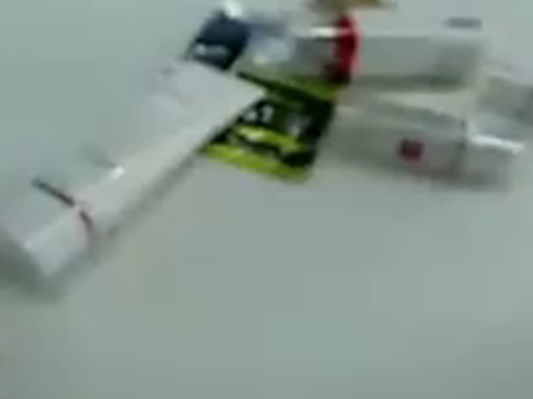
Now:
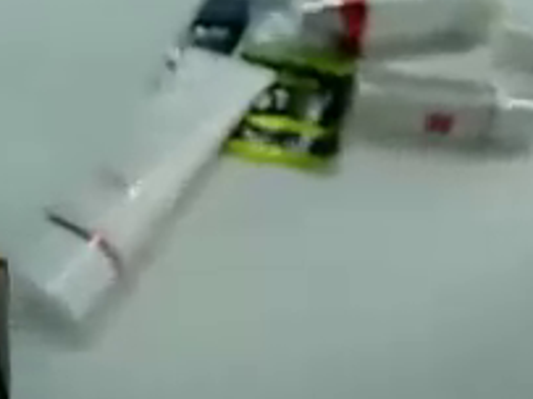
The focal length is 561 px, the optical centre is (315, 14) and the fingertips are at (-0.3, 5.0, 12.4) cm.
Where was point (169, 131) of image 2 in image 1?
[156, 129]
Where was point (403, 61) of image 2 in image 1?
[386, 93]
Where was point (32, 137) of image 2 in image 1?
[32, 120]
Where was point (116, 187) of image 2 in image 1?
[101, 165]
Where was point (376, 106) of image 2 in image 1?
[353, 129]
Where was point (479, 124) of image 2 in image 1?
[448, 155]
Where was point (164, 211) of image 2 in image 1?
[141, 196]
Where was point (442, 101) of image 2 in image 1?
[415, 130]
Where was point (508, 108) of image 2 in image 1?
[477, 144]
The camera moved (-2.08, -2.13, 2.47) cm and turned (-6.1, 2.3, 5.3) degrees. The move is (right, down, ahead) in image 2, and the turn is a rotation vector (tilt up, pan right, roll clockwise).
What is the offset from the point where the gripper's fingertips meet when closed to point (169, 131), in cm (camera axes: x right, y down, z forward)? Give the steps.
Same point in image 1: (156, 129)
Lens distortion: small
Corrected for the turn = (156, 129) rotated by (6.1, -2.3, -5.3) degrees = (143, 84)
Parallax in y = 84 − 131 = -47 px
Pixels from centre = 84 − 14 = 70 px
Depth = (focal length × move down − pixels from centre × move ahead) / parallax = (561 × (-2.13) − 70 × 2.47) / (-47) = (-1194.93 − 172.9) / (-47) = -1367.83 / (-47) = 29.1 cm
Right of the camera ≈ -7.9 cm
Down from the camera ≈ 6.3 cm
Offset = (right, down, depth) − fingertips = (-7.9, 6.3, 29.1) − (-0.3, 5.0, 12.4) = (-7.6, 1.3, 16.7) cm
Between the fingers? no
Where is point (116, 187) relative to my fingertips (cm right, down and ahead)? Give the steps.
Same point in image 1: (101, 165)
Lens distortion: large, but it has little effect on this depth
Corrected for the turn = (101, 165) rotated by (6.1, -2.3, -5.3) degrees = (93, 124)
Parallax in y = 124 − 187 = -63 px
Pixels from centre = 124 − 14 = 110 px
Depth = (focal length × move down − pixels from centre × move ahead) / parallax = (561 × (-2.13) − 110 × 2.47) / (-63) = (-1194.93 − 271.7) / (-63) = -1466.63 / (-63) = 23.3 cm
Right of the camera ≈ -8.9 cm
Down from the camera ≈ 7.8 cm
Offset = (right, down, depth) − fingertips = (-8.9, 7.8, 23.3) − (-0.3, 5.0, 12.4) = (-8.6, 2.8, 10.9) cm
Between the fingers? no
